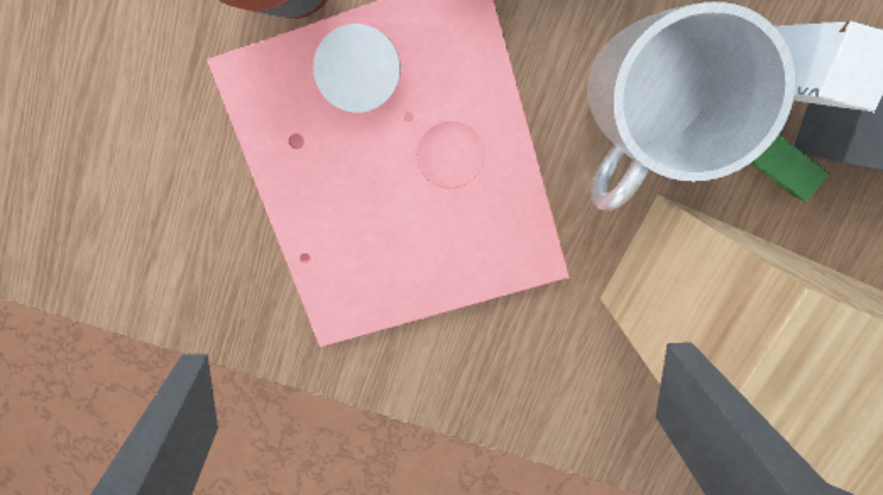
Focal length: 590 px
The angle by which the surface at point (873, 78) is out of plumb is 90 deg.
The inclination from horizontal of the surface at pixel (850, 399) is 0 deg.
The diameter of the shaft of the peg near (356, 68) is 2in.
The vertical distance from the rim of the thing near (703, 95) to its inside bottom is 3in.
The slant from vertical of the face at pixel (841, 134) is 0 deg.
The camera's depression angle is 71 deg.
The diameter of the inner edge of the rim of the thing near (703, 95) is 3in.
